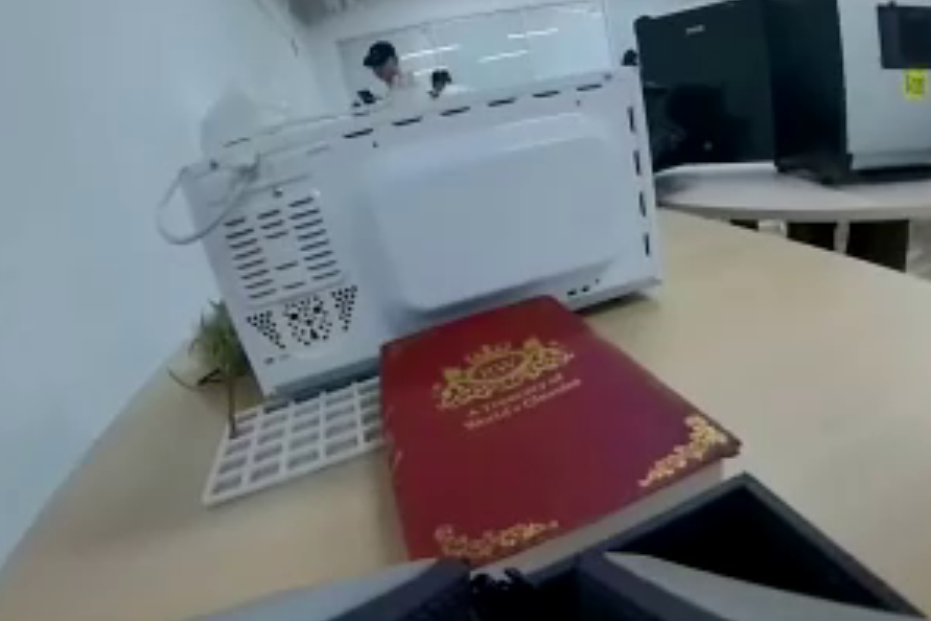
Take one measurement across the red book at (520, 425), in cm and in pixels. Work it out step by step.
Physical size ≈ 18.0 cm
Opposite edges: (390, 474), (654, 375)
Apparent size = √((654 - 390)² + (474 - 375)²) = 282 px
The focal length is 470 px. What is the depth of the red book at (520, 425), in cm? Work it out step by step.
Distance from the camera = focal length × physical size / apparent size = 470 × 18.0 / 282 = 30.0 cm
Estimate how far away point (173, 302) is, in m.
1.013
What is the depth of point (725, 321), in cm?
46.9
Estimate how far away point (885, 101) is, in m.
0.810
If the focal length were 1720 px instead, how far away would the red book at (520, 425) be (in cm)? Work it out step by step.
Distance from the camera = focal length × physical size / apparent size = 1720 × 18.0 / 282 = 109.8 cm
